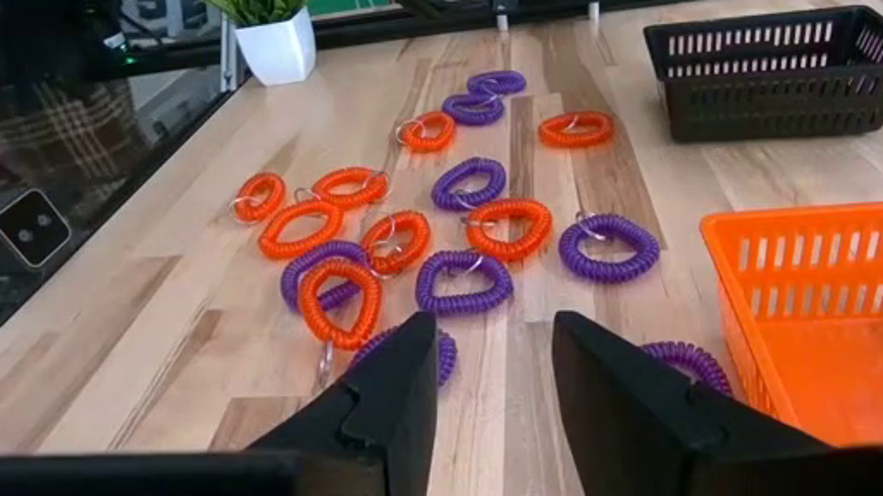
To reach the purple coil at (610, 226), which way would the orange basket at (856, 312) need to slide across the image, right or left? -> left
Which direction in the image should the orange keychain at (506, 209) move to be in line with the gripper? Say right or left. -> left
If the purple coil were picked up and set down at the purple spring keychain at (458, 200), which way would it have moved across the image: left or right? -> left
